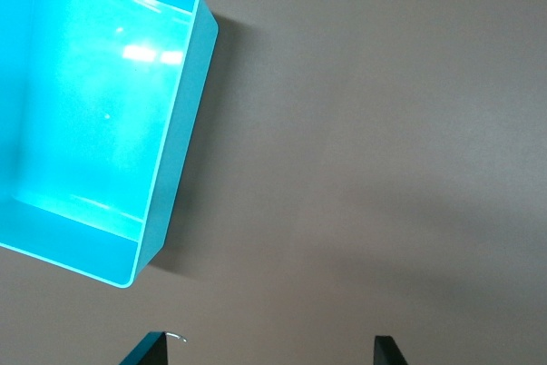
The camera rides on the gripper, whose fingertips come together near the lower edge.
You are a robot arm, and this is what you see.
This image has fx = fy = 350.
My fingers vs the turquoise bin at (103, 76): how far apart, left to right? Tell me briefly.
Roughly 0.227m left.
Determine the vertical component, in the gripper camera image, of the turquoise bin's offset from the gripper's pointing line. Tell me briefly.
Roughly 0.219m up.
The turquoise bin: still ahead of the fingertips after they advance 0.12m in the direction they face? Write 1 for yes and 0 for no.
1
